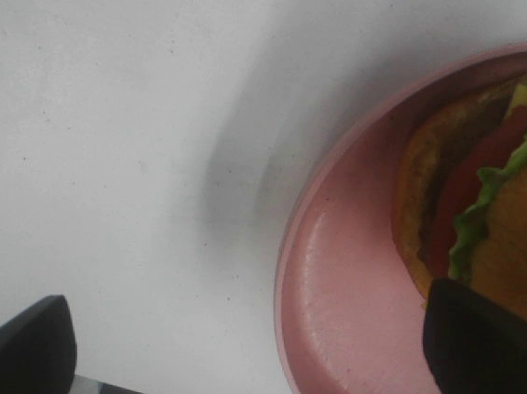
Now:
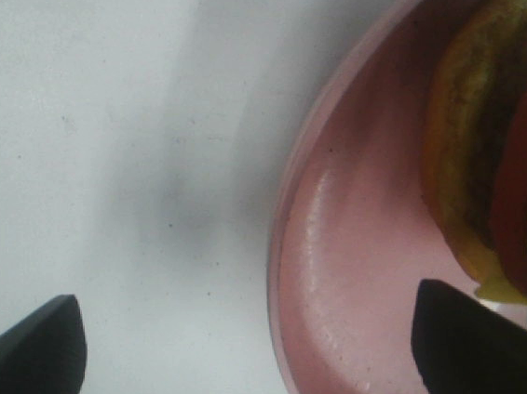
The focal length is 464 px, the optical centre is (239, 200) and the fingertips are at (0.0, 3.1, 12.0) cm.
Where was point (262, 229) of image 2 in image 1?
[273, 253]
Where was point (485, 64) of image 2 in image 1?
[434, 151]
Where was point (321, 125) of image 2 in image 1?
[321, 181]
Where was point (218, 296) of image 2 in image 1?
[235, 302]
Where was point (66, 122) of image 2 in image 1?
[141, 165]
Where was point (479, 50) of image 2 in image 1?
[430, 142]
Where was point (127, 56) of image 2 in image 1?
[188, 123]
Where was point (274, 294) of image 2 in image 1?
[279, 301]
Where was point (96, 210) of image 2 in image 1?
[154, 228]
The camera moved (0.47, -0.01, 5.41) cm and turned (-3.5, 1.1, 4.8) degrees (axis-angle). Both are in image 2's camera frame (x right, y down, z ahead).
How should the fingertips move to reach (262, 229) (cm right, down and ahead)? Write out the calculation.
Match in image 1: (273, 253)
Lens distortion: small
Without the rotation = (273, 253) rotated by (3.5, -1.1, -4.8) degrees = (267, 222)
Shift in y = 222 - 229 = -7 px, too small to triangulate
Estimated depth ≈ 15.5 cm
Right of the camera = (x - centre x) · depth / focal length = (262 - 239) · 15.5 / 464 = 0.8 cm
Down from the camera = (y - centre y) · depth / focal length = (229 - 200) · 15.5 / 464 = 1.0 cm
Offset = (right, down, depth) - fingertips = (0.8, 1.0, 15.5) - (0.0, 3.1, 12.0) = (0.8, -2.1, 3.5) cm
If I closed now, would that point be between the fingertips? no
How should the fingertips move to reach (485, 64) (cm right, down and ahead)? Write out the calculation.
Match in image 1: (434, 151)
Lens distortion: small
Without the rotation = (434, 151) rotated by (3.5, -1.1, -4.8) degrees = (419, 107)
Shift in x = 419 - 485 = -66 px
Pixels from centre = 419 - 239 = 180 px
Depth = (focal length · move right - pixels from centre · move ahead) / shift = (464 · 0.47 - 180 · 5.41) / (-66) = (218.08 - 973.8) / (-66) = -755.72 / (-66) = 11.5 cm
Right of the camera = (x - centre x) · depth / focal length = (485 - 239) · 11.5 / 464 = 6.1 cm
Down from the camera = (y - centre y) · depth / focal length = (64 - 200) · 11.5 / 464 = -3.4 cm
Offset = (right, down, depth) - fingertips = (6.1, -3.4, 11.5) - (0.0, 3.1, 12.0) = (6.1, -6.5, -0.5) cm
If I closed now, would that point be between the fingertips? no
